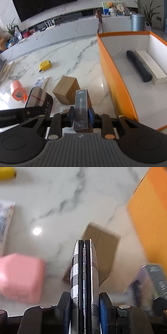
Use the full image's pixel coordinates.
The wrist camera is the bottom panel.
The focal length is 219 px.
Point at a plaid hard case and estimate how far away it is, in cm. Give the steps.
Location: (84, 284)
Endpoints: (71, 298), (99, 298)
Span in pixels = 99 - 71 = 28 px
Physical span ~ 1.7 cm
Distance from the camera = focal length * physical span / span in pixels = 219 * 1.7 / 28 = 13.3 cm
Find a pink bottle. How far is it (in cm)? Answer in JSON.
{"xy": [7, 274], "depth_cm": 21.4}
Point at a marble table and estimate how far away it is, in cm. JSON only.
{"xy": [57, 173], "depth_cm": 40.7}
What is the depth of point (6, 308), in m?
0.234
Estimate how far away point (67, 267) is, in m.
0.294
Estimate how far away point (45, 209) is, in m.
0.342
